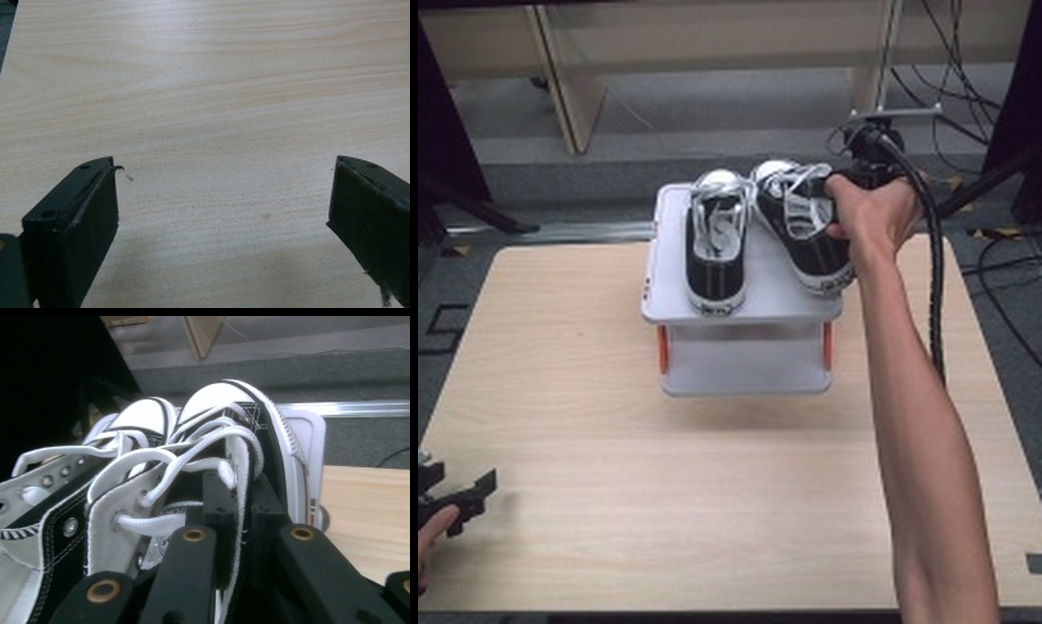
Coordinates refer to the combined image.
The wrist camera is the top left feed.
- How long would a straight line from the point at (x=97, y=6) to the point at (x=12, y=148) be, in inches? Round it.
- Approx. 5 in
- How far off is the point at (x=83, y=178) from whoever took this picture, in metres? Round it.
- Approx. 0.08 m
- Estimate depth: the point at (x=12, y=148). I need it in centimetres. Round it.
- Approx. 14 cm
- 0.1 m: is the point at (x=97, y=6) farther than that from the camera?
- Yes
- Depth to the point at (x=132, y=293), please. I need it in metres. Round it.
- Approx. 0.12 m
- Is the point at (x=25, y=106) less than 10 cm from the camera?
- No
